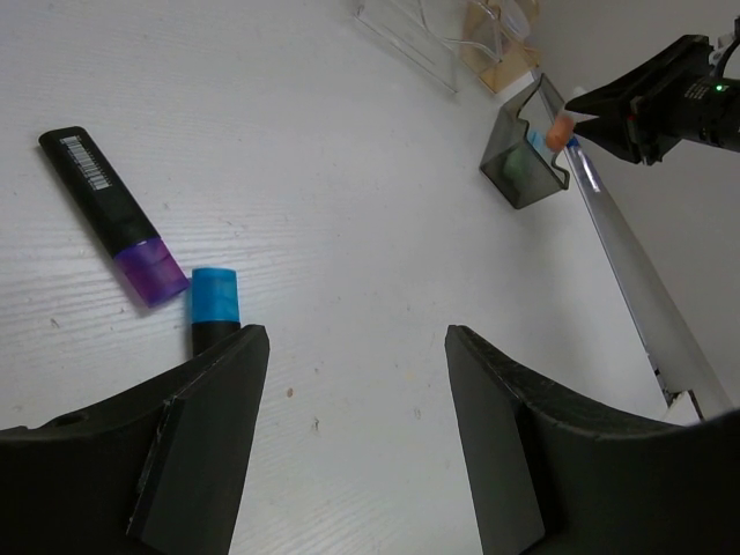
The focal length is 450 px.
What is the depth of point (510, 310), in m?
0.466
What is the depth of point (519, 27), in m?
0.594
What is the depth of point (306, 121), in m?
0.368
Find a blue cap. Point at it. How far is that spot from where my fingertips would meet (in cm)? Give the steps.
Where the fingertips would meet: at (355, 333), depth ≈ 14.9 cm
Blue cap: at (214, 283), depth ≈ 26.0 cm
Forward = object depth - fingertip depth = 26.0 - 14.9 = 11.1 cm
Right of the fingertips ≈ -8.6 cm
Down from the fingertips ≈ -1.6 cm
Total distance = √(forward² + right² + down²) = √(11.1² + (-8.6)² + (-1.6)²) = 14.1 cm
